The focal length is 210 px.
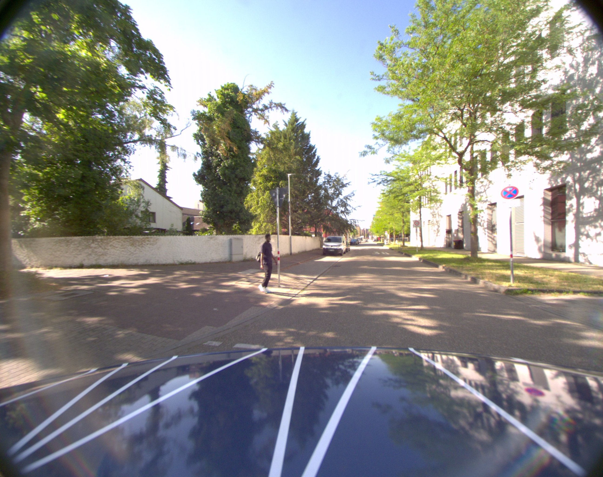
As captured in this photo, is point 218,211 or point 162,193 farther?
point 162,193

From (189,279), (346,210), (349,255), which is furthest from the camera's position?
(346,210)

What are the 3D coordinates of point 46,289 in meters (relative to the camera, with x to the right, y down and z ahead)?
(-7.80, 1.49, 6.44)

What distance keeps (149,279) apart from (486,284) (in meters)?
12.2

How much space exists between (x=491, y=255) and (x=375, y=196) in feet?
124

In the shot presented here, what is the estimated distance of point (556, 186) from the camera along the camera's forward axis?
11849 millimetres

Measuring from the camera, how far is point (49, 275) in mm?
9202

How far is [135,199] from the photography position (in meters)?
23.1

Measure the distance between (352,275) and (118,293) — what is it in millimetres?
8572

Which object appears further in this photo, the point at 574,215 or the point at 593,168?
the point at 574,215

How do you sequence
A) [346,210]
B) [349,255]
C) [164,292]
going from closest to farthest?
[164,292]
[349,255]
[346,210]

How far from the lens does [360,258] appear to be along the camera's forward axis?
58.8ft

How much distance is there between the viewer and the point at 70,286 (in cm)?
719

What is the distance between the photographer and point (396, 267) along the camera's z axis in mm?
12454

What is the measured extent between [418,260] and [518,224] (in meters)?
7.52

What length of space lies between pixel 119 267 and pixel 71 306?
249 inches

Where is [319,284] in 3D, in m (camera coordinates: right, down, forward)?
(0.64, 1.71, 8.33)

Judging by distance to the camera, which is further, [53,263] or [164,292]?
[53,263]

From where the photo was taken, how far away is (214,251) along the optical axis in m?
12.5

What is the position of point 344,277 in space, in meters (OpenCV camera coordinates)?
(1.94, 1.65, 9.72)

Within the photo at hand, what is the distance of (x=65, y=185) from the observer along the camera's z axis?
10569mm

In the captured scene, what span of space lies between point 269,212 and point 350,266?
11.3 m

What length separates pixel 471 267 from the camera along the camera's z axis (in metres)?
10.4
